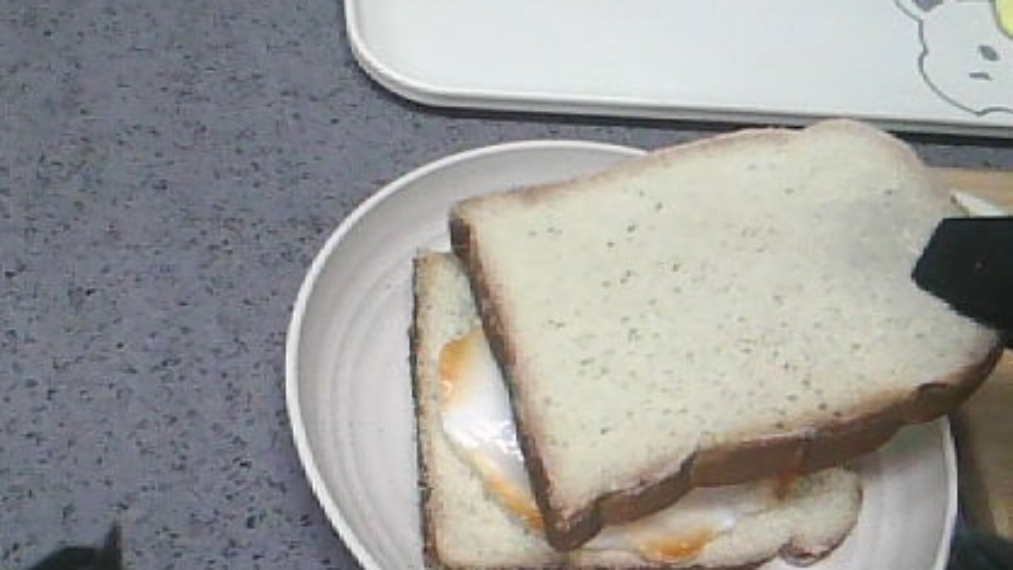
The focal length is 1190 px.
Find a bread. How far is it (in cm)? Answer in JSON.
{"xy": [708, 318], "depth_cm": 32.4}
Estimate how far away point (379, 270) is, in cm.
36.5
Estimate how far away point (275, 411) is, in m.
0.34
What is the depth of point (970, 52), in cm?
52.9
